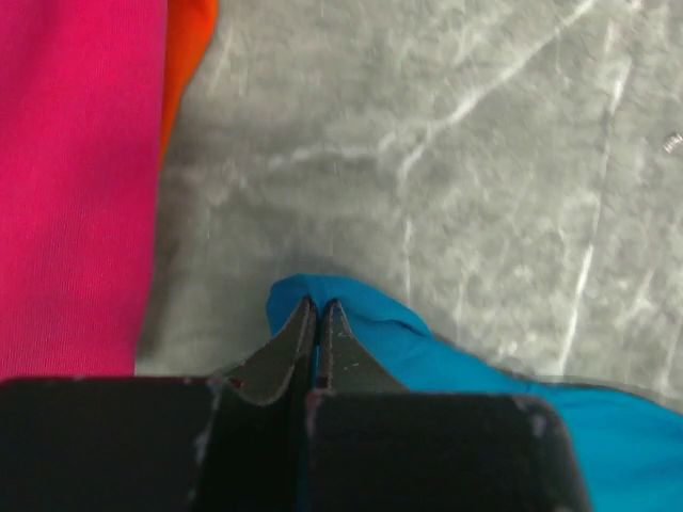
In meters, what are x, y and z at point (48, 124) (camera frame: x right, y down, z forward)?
(-0.070, -0.032, 0.099)

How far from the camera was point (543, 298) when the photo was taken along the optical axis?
0.831ft

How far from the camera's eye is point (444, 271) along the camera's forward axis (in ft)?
0.736

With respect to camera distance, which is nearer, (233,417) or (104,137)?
(233,417)

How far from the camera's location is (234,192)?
0.179m

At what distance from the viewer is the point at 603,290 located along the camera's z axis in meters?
0.270

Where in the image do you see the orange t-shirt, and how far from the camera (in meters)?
(190, 54), 0.151 meters

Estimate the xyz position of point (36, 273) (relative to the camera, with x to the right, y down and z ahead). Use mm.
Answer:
(-78, 4, 106)

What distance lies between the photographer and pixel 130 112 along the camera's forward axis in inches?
4.21

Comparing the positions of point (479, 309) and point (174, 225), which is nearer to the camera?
point (174, 225)

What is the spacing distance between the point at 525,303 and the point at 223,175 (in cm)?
18.7

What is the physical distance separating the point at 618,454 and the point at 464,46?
0.994 ft

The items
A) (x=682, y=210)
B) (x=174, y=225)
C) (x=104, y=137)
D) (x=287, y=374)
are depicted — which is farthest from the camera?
(x=682, y=210)

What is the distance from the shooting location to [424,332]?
225 mm

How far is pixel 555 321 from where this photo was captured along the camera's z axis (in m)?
0.261

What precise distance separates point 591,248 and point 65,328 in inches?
10.86

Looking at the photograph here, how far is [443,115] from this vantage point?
206 millimetres

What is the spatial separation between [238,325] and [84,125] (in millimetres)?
111
